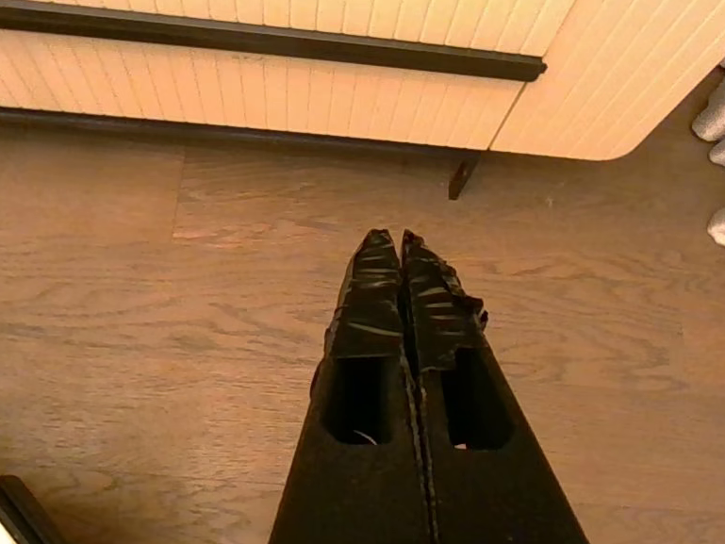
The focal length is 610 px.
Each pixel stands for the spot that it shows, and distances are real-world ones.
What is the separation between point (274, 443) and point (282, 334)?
12.2 centimetres

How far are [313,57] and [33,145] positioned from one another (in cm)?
43.8

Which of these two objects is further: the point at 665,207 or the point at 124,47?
the point at 665,207

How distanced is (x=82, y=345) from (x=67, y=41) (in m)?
0.32

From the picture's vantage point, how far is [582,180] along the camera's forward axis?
2.660 feet

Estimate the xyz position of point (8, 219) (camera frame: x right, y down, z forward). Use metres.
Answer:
(-0.424, -0.063, 0.713)

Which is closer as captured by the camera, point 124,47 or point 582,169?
point 124,47

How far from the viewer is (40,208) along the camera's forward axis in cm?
72.1

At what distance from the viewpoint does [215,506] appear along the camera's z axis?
61.9 cm

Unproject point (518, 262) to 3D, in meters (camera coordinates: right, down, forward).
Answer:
(0.191, -0.011, 0.756)

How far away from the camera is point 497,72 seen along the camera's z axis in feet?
1.73

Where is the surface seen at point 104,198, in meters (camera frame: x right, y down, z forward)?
(-0.316, -0.090, 0.734)

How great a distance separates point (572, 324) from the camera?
2.416 feet

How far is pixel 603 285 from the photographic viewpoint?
29.96 inches

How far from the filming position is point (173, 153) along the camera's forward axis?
0.76m

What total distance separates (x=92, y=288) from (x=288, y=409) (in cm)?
26.7

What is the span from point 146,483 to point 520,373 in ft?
1.41

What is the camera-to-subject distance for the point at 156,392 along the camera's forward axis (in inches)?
25.85

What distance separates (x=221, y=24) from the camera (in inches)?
19.49

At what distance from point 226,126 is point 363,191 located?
7.38 inches
